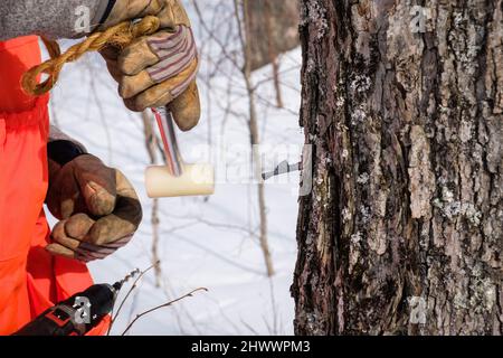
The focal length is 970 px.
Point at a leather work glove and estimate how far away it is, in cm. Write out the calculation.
Pixel: (91, 208)
Edge pixels: (78, 156), (101, 257)
Apparent size = √((101 - 78)² + (257 - 156)²) = 104 px
True size ≈ 12.8 cm
Distance from the camera = focal length · true size / apparent size = 970 · 12.8 / 104 = 119.4 cm
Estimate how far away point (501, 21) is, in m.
0.870
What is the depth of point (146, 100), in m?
1.039
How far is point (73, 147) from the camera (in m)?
1.263
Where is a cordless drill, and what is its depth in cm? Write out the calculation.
Pixel: (75, 313)
Edge pixels: (13, 335), (120, 289)
Apparent size = √((120 - 13)² + (335 - 289)²) = 116 px
True size ≈ 13.4 cm
Distance from the camera = focal length · true size / apparent size = 970 · 13.4 / 116 = 112.1 cm
